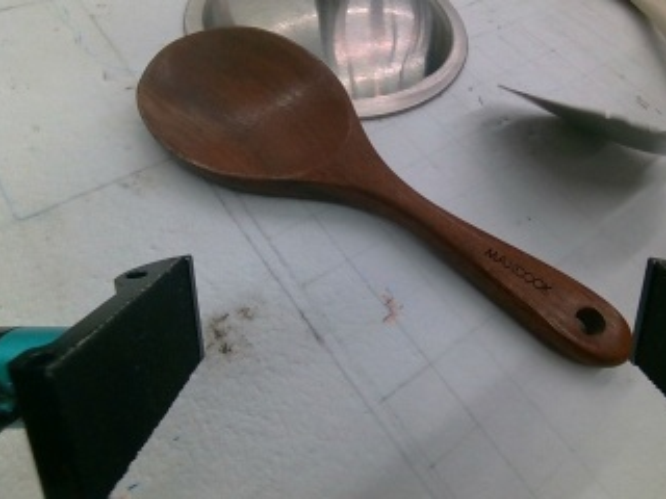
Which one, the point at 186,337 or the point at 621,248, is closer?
the point at 186,337

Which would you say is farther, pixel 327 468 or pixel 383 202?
pixel 383 202

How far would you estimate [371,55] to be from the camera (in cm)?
22.5

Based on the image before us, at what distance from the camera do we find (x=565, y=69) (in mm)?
237

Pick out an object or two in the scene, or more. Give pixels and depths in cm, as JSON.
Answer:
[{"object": "dark wooden spoon", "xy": [346, 156], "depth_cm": 17.0}]

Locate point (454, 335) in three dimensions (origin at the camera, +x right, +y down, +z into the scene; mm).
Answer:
(42, 30, 154)

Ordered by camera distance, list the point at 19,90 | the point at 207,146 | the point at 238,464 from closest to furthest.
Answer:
1. the point at 238,464
2. the point at 207,146
3. the point at 19,90

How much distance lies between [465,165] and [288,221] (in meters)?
0.082

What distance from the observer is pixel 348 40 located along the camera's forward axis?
9.03 inches

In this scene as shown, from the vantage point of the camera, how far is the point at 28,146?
0.608ft

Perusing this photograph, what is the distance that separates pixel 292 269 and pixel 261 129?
5.7cm

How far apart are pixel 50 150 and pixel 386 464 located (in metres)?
0.170

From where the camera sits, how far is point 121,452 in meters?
0.070

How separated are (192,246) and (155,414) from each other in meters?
0.093

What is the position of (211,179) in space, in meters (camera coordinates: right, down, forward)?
(-0.046, -0.027, 0.179)

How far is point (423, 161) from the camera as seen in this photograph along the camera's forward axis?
19.5 cm

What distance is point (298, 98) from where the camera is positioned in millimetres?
183

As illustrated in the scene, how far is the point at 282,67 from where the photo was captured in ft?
0.616
